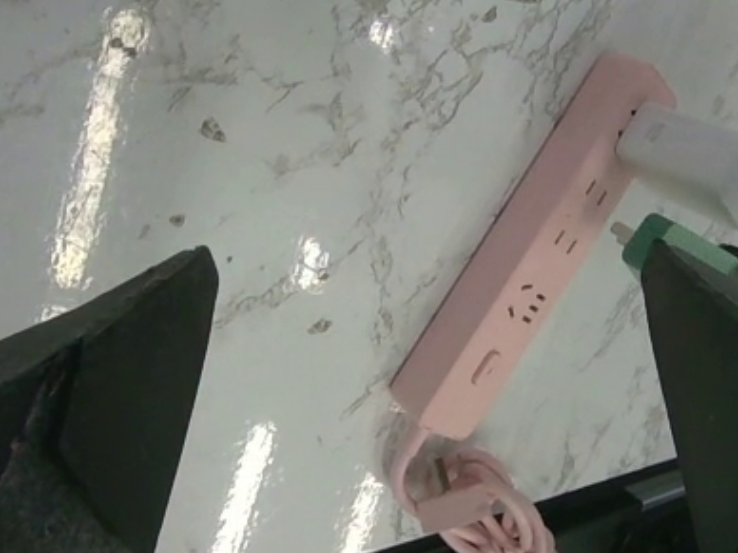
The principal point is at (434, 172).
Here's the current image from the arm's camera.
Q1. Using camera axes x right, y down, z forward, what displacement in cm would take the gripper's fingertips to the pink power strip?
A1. (4.4, 2.2, 19.6)

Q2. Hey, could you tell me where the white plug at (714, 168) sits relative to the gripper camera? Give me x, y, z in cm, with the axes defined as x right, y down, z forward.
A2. (12.1, -0.2, 32.4)

